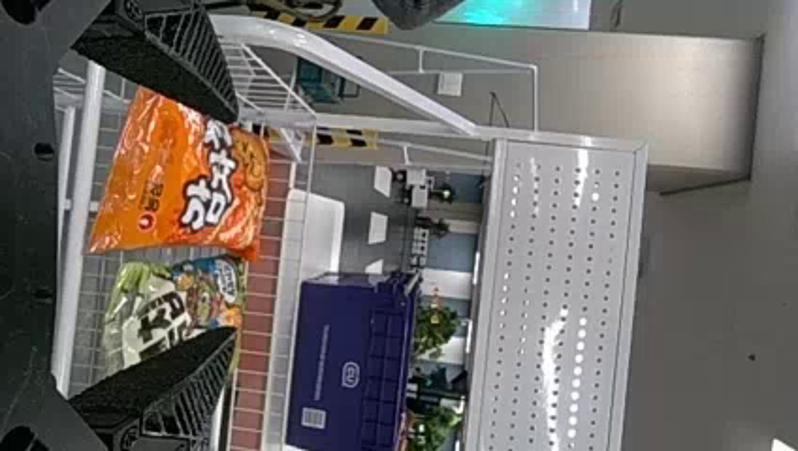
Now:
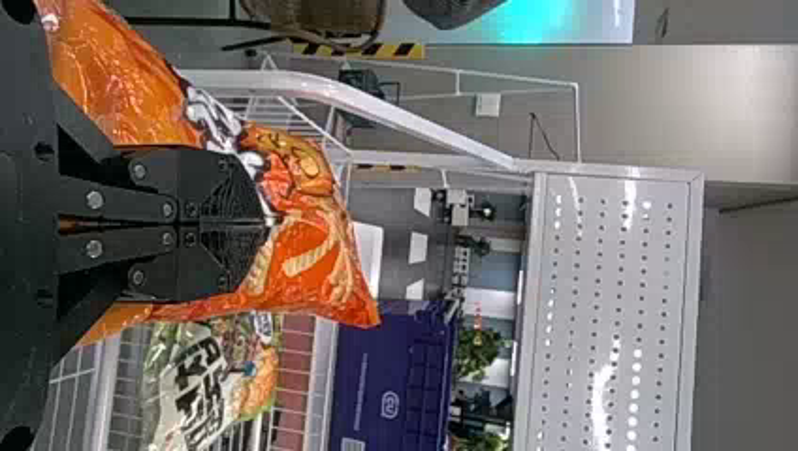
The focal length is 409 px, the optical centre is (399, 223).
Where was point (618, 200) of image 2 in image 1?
[571, 167]
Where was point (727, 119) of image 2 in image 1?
[670, 106]
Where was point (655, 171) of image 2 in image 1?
[605, 141]
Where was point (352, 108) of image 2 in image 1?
[322, 60]
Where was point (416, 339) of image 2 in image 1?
[378, 310]
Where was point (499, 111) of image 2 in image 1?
[461, 91]
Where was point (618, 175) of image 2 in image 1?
[572, 144]
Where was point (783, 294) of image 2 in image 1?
[710, 269]
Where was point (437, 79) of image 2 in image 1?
[400, 56]
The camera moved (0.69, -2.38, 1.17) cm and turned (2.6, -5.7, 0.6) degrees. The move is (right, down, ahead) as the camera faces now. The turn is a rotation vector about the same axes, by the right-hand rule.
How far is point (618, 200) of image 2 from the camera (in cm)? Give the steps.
In image 1: (571, 167)
Lens distortion: small
Corrected for the turn = (571, 167) rotated by (-2.6, 5.7, -0.6) degrees = (620, 181)
Disparity in y = 181 - 200 = -19 px
Pixels from centre = 181 - 223 = -42 px
Depth = (focal length * move down - pixels from centre * move ahead) / disparity = (409 * (-2.38) - (-42) * 1.17) / (-19) = (-973.42 - (-49.14)) / (-19) = -924.28 / (-19) = 48.6 cm
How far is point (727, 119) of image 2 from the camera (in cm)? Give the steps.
In image 1: (670, 106)
Lens distortion: small
Corrected for the turn = (670, 106) rotated by (-2.6, 5.7, -0.6) degrees = (728, 115)
Disparity in y = 115 - 119 = -4 px, too small to triangulate
Estimated depth: about 190.4 cm
